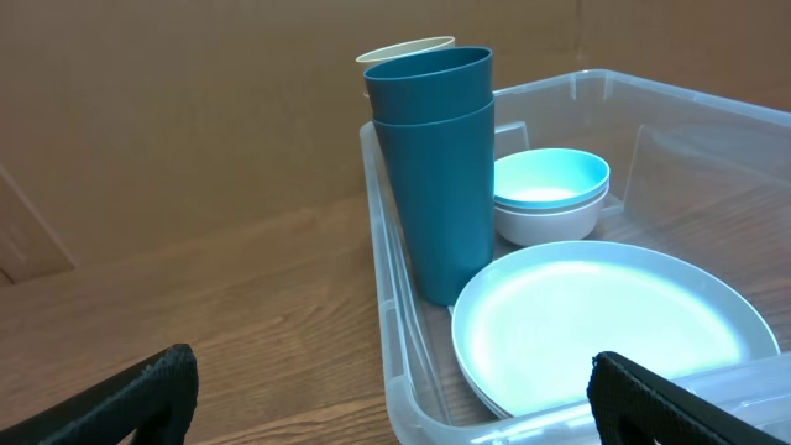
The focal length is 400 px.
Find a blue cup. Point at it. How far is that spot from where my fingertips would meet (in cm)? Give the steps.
Where the fingertips would meet: pixel (393, 366), depth ≈ 9.5 cm
Blue cup: pixel (429, 87), depth ≈ 24.3 cm
Forward = object depth − fingertip depth = 24.3 − 9.5 = 14.8 cm
Right of the fingertips ≈ 2.1 cm
Down from the fingertips ≈ -11.7 cm
Distance = √(forward² + right² + down²) = √(14.8² + 2.1² + (-11.7)²) = 19.0 cm
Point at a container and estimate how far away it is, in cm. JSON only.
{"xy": [693, 147], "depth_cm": 33.1}
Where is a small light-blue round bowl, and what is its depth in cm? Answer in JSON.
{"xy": [548, 178], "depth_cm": 43.7}
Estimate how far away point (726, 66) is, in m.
0.630
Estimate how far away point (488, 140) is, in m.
0.283
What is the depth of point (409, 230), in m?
0.319
